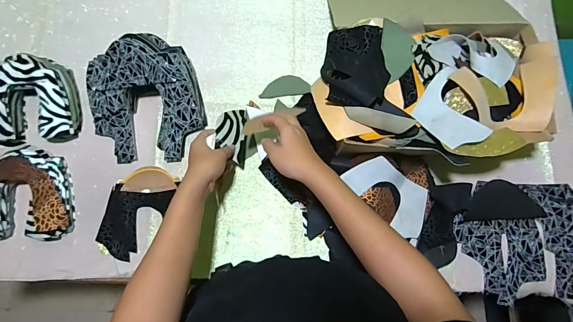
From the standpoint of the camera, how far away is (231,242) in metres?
0.56

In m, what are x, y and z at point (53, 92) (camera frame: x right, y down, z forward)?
(-0.414, -0.122, 0.571)

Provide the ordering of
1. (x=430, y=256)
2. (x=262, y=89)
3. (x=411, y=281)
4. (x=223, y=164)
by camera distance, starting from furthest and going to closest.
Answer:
(x=262, y=89), (x=430, y=256), (x=223, y=164), (x=411, y=281)

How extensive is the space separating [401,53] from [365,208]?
0.26 meters

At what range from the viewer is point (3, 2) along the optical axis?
2.163ft

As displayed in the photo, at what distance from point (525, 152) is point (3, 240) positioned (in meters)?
0.93

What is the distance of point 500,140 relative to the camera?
46.3 cm

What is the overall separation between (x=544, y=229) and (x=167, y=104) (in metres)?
0.68

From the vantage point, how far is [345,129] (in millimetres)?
490

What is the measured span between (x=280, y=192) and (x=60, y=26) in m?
0.57

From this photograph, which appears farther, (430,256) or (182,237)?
(430,256)

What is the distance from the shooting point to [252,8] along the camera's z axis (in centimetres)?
66.3

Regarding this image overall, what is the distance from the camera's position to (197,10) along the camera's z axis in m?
0.67

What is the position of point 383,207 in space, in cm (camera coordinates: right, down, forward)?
(16.5, 7.9, 54.6)

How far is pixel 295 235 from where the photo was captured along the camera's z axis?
1.838 feet

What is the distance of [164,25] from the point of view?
656mm

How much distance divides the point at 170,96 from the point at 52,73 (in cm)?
21.9

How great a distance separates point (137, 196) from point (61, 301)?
3.277 feet

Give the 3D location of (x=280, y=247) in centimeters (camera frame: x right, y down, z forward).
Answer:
(-1.1, 15.0, 55.9)

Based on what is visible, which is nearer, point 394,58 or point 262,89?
point 394,58

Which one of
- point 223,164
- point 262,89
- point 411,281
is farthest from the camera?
point 262,89

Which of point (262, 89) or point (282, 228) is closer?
point (282, 228)

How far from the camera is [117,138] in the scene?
1.933ft
